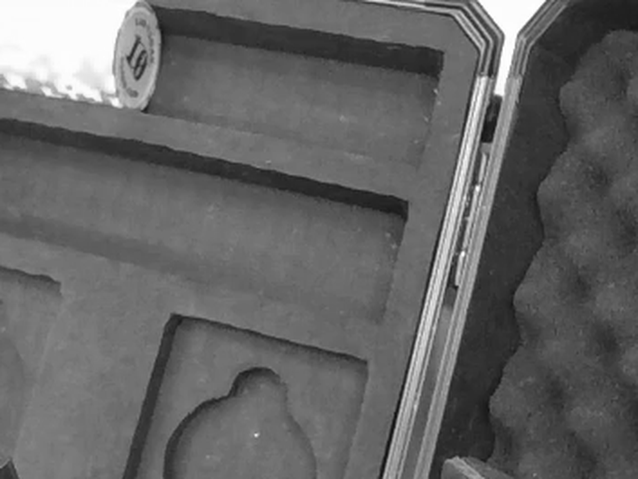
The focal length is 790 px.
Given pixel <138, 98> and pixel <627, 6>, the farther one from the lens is pixel <138, 98>.
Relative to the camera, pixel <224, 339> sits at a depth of 25.8cm.
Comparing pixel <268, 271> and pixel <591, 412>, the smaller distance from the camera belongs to pixel <591, 412>.
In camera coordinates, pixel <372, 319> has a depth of 26.3cm.
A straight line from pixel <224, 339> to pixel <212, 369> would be 1.1cm long.
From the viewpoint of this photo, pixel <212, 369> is 25.8cm away.
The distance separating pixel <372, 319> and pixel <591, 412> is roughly 7.6cm.
